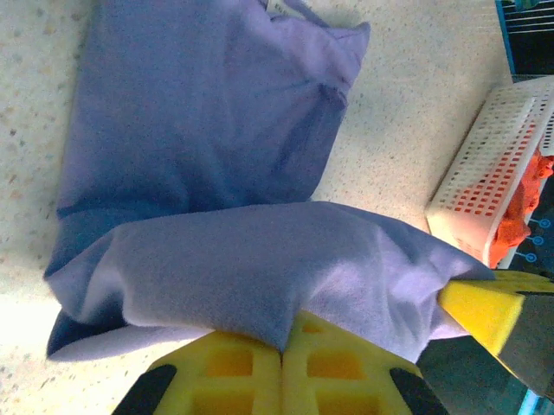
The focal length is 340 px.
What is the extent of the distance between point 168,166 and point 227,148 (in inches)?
1.70

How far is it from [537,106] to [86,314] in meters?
0.608

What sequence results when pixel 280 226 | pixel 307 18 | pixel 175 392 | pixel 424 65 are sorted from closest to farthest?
pixel 175 392 < pixel 280 226 < pixel 307 18 < pixel 424 65

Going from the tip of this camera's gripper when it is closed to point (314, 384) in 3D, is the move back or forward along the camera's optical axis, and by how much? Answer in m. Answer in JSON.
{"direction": "back", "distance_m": 0.034}

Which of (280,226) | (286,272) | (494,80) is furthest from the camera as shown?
(494,80)

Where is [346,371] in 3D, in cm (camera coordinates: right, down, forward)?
(1.5, 3.5, 7.0)

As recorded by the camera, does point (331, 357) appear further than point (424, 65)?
No

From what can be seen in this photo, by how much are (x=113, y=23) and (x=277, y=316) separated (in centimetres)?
15.8

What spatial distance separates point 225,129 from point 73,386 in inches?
7.11

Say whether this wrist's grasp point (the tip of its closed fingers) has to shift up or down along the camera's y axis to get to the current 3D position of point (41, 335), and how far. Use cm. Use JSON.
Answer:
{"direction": "down", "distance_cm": 3.4}

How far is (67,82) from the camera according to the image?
0.153 m

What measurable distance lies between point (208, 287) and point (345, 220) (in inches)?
2.39

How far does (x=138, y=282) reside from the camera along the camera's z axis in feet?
0.298

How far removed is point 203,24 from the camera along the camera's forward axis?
184mm

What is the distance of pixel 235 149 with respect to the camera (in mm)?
224

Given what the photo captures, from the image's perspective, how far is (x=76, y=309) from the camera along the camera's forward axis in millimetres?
138

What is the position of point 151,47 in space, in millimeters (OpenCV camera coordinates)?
(-64, -81, 169)

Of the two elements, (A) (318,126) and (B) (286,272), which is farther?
(A) (318,126)

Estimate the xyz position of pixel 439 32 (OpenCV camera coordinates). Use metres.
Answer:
(0.191, -0.206, 0.393)

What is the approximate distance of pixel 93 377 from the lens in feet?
0.675

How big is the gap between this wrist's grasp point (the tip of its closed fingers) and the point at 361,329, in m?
0.040

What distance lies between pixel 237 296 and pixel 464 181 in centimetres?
51.8

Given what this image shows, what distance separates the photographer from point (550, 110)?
18.48 inches

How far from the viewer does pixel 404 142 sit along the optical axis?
410mm

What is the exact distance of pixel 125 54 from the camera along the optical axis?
6.41 inches

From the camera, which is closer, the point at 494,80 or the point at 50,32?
the point at 50,32

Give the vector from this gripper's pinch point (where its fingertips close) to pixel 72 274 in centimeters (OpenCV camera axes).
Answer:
(-8.6, -0.6, 4.5)
